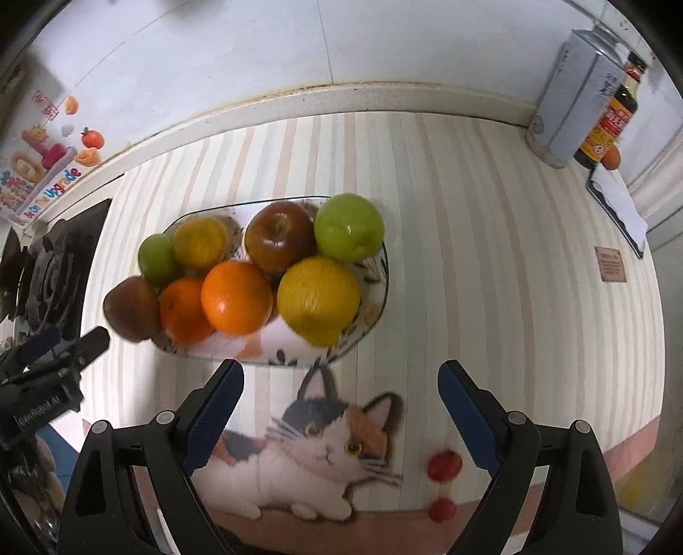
Check whether the surface at x=360, y=118 lies at a greater depth than the surface at x=485, y=243. Write 1 for yes and 0 for no.
1

Is the surface at x=468, y=429 set back farther from the camera than the surface at x=471, y=180? Write 1 for yes and 0 for no.
0

Need depth of the surface at x=362, y=382 from the camera. No need to be exact.
About 0.22 meters

